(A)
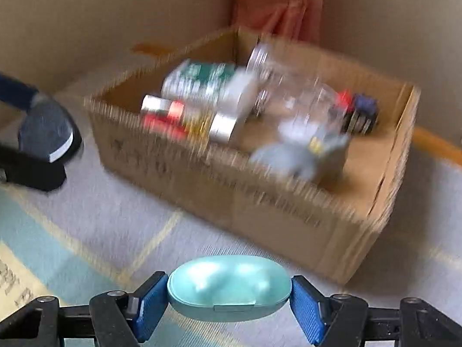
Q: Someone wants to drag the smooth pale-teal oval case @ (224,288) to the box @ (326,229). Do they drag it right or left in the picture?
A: Right
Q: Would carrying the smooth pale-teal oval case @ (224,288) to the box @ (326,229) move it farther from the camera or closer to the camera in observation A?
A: Farther
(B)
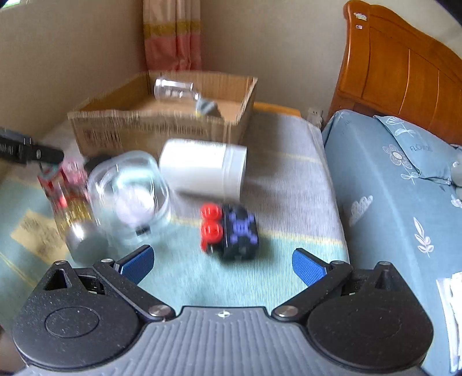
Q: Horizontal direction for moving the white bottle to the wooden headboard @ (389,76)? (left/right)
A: Right
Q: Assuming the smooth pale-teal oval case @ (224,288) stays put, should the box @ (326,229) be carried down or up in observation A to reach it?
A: Down
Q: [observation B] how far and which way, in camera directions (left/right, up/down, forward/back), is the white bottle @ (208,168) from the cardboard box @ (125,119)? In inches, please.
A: 4.1 in to the right, 2.7 in down, 1.3 in back
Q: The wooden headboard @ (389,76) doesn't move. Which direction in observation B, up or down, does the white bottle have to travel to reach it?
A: Up
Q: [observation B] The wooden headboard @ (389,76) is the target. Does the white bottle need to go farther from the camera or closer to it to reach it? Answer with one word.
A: Farther
